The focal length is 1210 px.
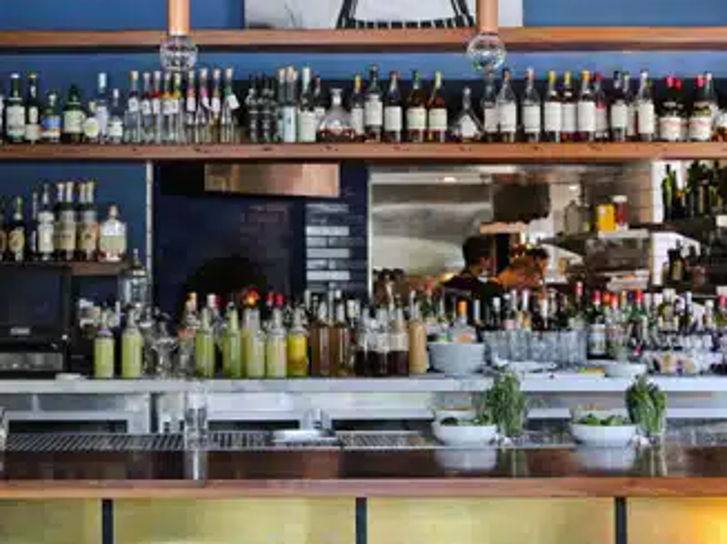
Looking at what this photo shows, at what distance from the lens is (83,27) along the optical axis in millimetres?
5668

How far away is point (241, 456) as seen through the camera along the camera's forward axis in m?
3.20

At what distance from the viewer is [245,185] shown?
238 inches

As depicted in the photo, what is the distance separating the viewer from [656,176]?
21.3 ft

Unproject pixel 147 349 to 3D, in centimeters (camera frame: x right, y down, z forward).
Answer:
(-96, 34, 529)

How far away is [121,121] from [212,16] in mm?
697

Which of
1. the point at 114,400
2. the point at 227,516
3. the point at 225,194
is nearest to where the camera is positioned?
the point at 227,516

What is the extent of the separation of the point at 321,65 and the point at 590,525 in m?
3.13

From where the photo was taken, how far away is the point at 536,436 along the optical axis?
13.2 feet

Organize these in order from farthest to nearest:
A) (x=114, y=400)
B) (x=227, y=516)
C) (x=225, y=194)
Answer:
(x=225, y=194) → (x=114, y=400) → (x=227, y=516)

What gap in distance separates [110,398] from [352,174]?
6.34 feet

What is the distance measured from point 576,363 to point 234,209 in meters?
1.84

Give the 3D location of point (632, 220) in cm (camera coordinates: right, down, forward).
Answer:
(142, -27, 654)

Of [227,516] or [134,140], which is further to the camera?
[134,140]

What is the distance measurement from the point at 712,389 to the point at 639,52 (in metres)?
1.69

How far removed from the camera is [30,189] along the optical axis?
18.5 ft

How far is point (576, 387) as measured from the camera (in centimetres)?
521

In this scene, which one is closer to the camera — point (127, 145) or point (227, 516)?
point (227, 516)

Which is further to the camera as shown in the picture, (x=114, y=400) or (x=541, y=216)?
(x=541, y=216)

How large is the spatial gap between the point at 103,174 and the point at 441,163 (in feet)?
5.43

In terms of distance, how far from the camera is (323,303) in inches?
224

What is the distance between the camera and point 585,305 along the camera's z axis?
6.05m

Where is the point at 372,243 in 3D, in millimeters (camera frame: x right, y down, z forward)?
(43, -152, 6368)
